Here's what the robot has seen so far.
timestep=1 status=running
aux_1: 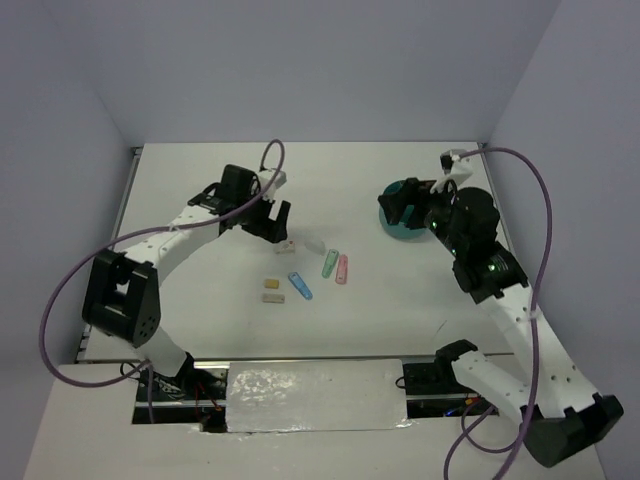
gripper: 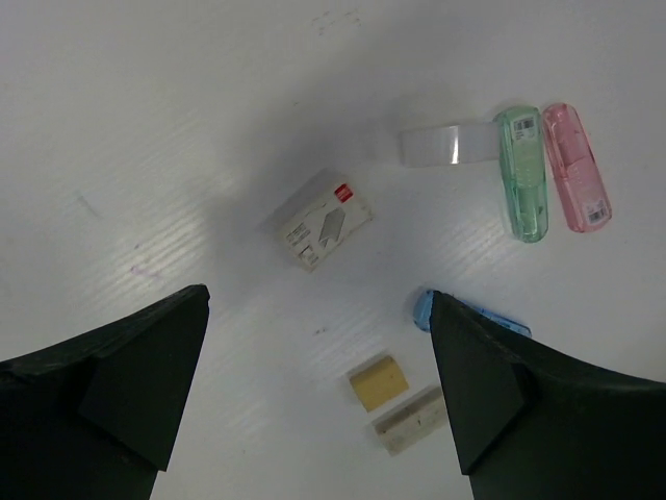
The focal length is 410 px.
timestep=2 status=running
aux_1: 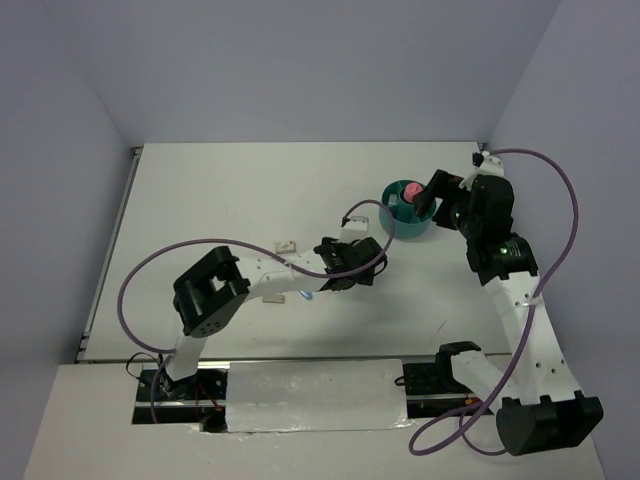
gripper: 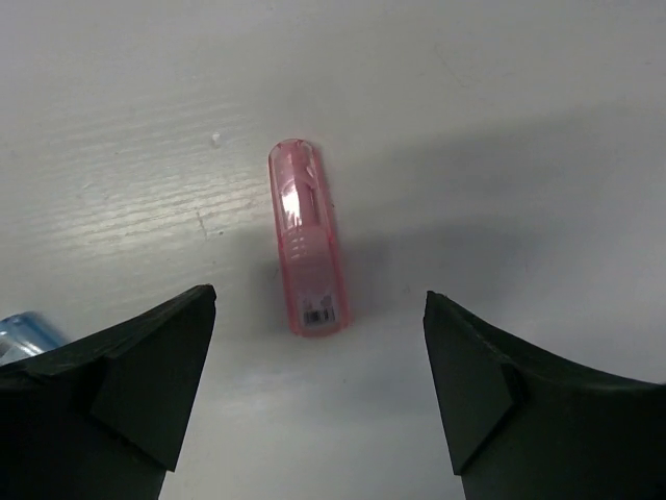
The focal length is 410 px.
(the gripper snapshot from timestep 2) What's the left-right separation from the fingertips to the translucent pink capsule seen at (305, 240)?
Left by 6 millimeters.
